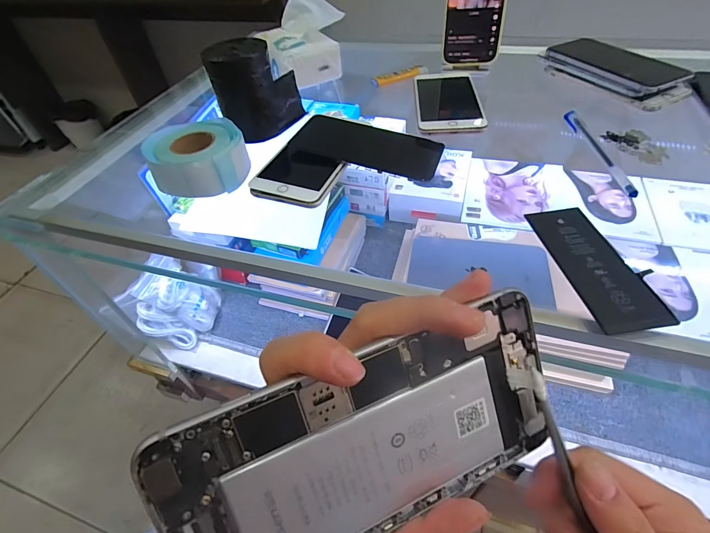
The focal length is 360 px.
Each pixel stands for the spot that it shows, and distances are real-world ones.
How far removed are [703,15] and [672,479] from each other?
1828 millimetres

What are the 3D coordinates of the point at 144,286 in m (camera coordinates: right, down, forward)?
(-0.306, 0.029, 0.524)

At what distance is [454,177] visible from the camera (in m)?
0.692

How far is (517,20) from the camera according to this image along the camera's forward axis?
52.53 inches

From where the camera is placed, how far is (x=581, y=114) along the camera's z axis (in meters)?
0.828

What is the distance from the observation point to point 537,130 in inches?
32.05

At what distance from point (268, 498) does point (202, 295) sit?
50.0 cm

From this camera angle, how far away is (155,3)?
167.7 cm

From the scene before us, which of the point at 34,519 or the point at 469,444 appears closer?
the point at 469,444

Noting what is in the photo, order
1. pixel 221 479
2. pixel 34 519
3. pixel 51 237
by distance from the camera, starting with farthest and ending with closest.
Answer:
pixel 34 519, pixel 51 237, pixel 221 479

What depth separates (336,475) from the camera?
0.446 ft

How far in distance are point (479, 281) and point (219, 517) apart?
130 mm

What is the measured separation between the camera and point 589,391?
476 millimetres

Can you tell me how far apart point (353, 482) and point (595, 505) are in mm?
101

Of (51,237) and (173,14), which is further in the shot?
(173,14)

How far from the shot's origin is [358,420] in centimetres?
13.7

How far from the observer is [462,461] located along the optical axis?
0.512ft

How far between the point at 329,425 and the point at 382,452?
0.086 ft

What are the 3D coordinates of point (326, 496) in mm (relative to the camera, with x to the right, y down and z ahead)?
(-11, 86, 135)

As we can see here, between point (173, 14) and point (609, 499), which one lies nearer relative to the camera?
point (609, 499)

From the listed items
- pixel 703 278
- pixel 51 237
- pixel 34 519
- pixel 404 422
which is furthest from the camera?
pixel 34 519

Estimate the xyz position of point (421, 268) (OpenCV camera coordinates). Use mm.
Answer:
(99, 2, 541)

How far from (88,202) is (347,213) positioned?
391mm
